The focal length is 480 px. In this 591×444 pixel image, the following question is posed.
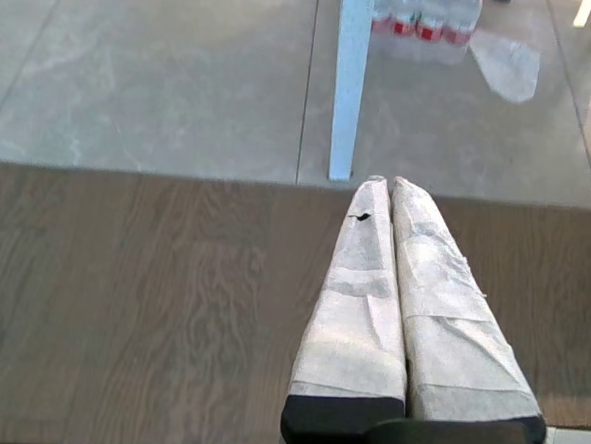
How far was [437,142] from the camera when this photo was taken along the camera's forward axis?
3.173 ft

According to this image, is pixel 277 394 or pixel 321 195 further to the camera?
pixel 321 195

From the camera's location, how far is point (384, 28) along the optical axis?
3.333 feet

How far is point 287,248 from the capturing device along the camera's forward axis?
85.8 centimetres

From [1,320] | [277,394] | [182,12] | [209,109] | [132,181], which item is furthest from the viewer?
[182,12]

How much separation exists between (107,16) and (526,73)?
98.7cm

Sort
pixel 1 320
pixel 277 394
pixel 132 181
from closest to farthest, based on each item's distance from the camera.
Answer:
pixel 277 394 → pixel 1 320 → pixel 132 181

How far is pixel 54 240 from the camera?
34.26 inches

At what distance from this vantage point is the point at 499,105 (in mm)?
1015

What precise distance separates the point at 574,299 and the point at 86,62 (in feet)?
3.594

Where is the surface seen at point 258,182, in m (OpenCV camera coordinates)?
(-0.069, -0.075, 0.924)

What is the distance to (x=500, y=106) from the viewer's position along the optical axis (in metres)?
1.013

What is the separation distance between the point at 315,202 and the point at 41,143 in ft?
1.782

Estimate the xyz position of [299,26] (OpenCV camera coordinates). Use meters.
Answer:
(0.013, -0.468, 1.138)

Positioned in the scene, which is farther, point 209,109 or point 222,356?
point 209,109

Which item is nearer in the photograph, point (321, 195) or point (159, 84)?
point (321, 195)

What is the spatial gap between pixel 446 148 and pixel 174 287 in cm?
59.3

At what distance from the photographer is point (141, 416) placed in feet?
2.402

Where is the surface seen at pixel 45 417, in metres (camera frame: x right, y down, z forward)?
(-0.363, 0.285, 0.736)

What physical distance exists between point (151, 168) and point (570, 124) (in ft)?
2.907

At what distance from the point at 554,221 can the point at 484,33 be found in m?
0.526

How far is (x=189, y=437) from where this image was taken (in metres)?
0.715

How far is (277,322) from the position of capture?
2.613 feet
